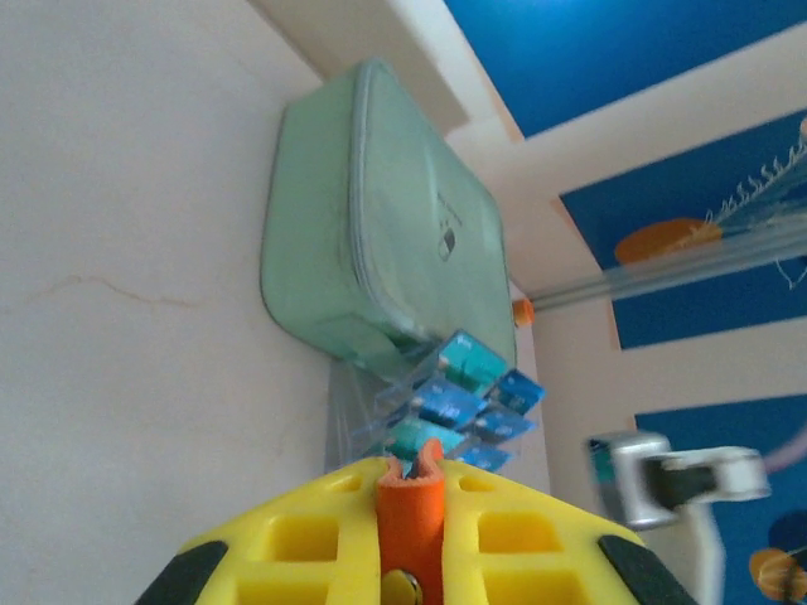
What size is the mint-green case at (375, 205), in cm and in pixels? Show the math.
Real size: about 23.3 cm
Edges: (359, 66), (395, 377)
Size in the image = sqrt((395 - 359)^2 + (377 - 66)^2) = 313 px
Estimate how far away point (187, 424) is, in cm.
27.3
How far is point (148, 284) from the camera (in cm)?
27.4
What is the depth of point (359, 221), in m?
0.313
